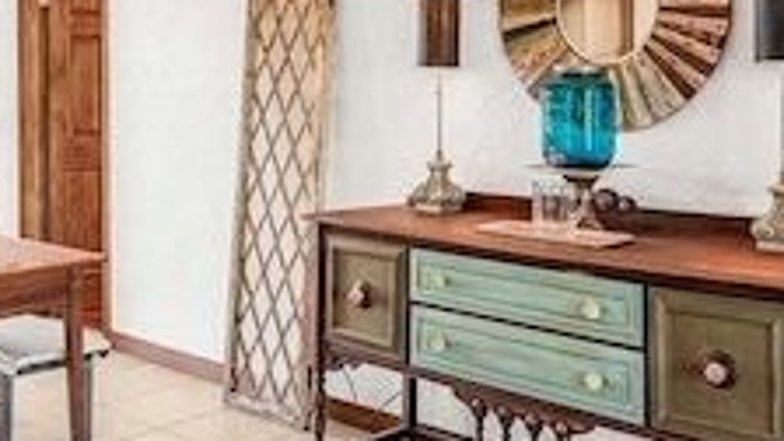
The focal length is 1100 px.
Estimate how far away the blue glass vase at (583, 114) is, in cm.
309.4
